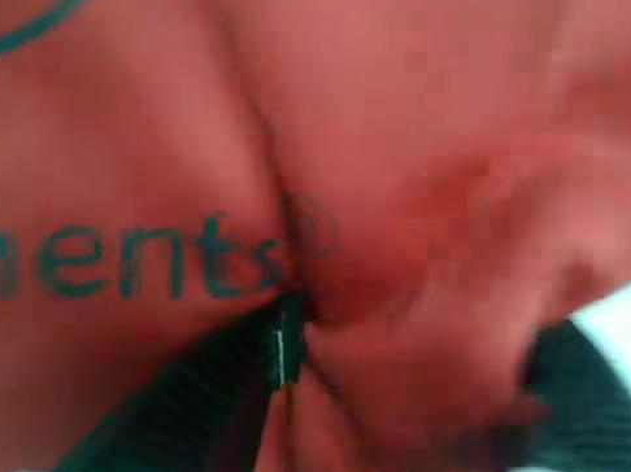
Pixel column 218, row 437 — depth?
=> around 92 mm
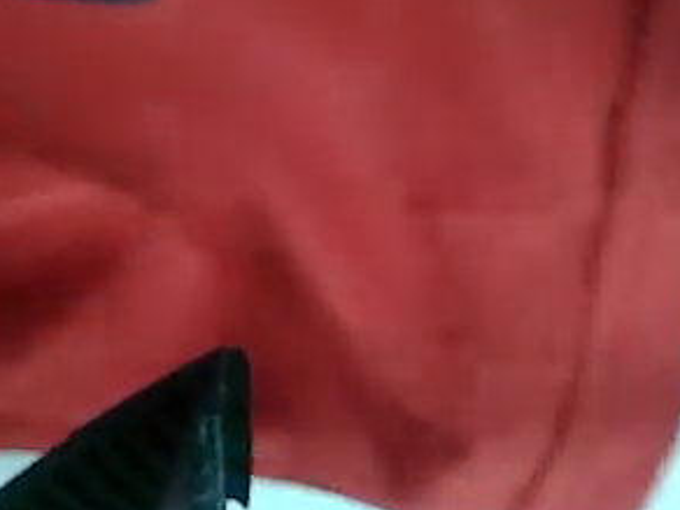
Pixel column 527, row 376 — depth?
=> around 171 mm
